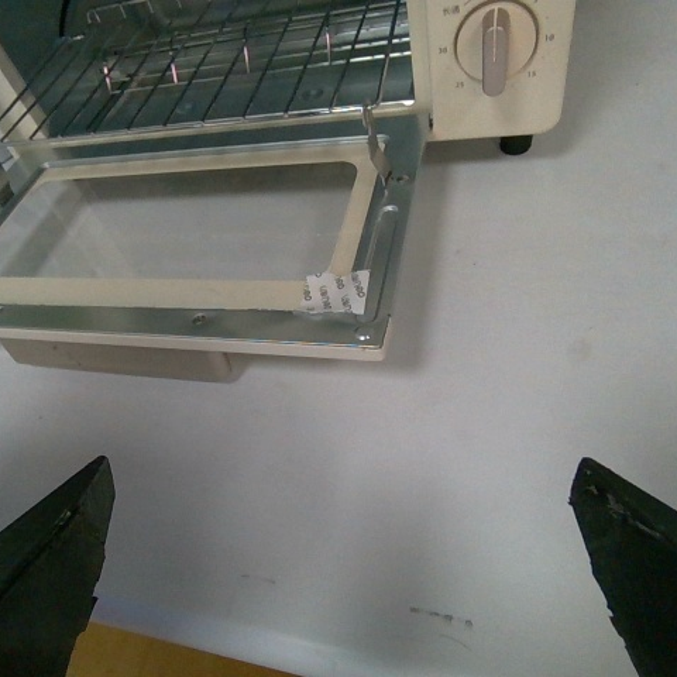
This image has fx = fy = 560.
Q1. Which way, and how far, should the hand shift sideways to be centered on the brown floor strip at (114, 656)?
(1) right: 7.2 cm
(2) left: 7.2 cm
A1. 2

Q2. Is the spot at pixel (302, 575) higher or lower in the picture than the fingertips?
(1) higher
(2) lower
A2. 2

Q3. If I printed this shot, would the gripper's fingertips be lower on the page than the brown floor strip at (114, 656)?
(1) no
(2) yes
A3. 1

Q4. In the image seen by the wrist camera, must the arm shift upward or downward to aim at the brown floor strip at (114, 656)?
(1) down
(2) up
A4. 1

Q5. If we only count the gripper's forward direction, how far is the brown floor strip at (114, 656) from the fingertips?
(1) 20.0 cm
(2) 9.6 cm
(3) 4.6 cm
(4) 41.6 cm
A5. 3

